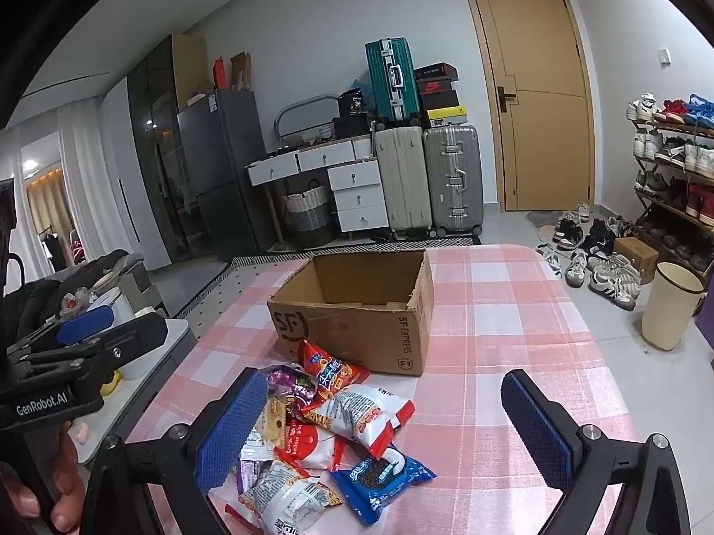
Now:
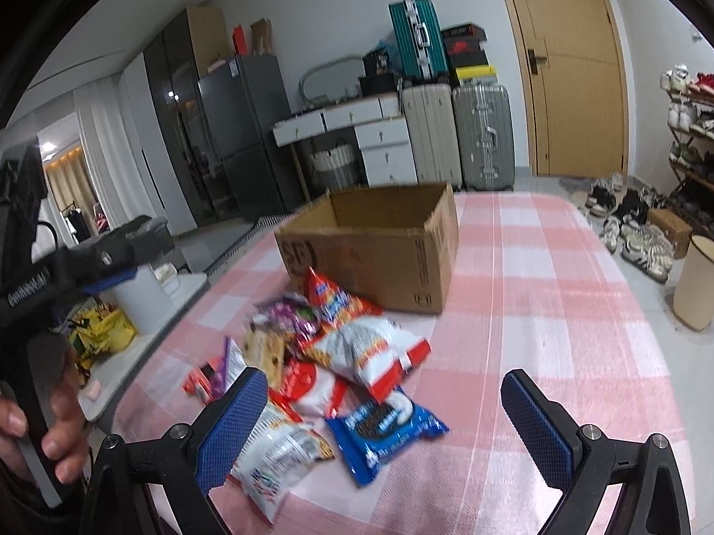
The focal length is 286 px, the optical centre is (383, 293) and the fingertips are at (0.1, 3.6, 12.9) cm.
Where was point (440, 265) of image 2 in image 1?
[421, 333]
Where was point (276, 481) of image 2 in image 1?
[296, 528]
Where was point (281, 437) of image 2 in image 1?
[298, 492]
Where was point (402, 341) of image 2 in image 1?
[392, 406]
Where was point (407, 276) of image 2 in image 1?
[391, 345]
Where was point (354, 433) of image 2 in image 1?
[357, 484]
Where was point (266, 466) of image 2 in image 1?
[287, 516]
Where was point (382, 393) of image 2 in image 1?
[379, 451]
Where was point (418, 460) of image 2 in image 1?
[412, 501]
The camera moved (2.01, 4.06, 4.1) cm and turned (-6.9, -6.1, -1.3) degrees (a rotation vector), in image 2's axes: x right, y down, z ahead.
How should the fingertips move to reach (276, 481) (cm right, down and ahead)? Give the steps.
Same point in image 1: (296, 528)
Lens distortion: too large to triangulate
Estimated depth: about 17.2 cm
Right of the camera: about -8.2 cm
Down from the camera: about 14.5 cm
Offset = (right, down, depth) - fingertips = (-8.2, 14.5, 17.2) - (0.1, 3.6, 12.9) = (-8.3, 10.9, 4.3) cm
Would the fingertips close on that exact spot? no
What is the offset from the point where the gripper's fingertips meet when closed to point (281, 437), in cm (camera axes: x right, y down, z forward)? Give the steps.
Same point in image 1: (298, 492)
Lens distortion: too large to triangulate
Estimated depth: about 18.8 cm
Right of the camera: about -7.8 cm
Down from the camera: about 11.1 cm
Offset = (right, down, depth) - fingertips = (-7.8, 11.1, 18.8) - (0.1, 3.6, 12.9) = (-7.9, 7.5, 5.9) cm
Would the fingertips close on that exact spot? no
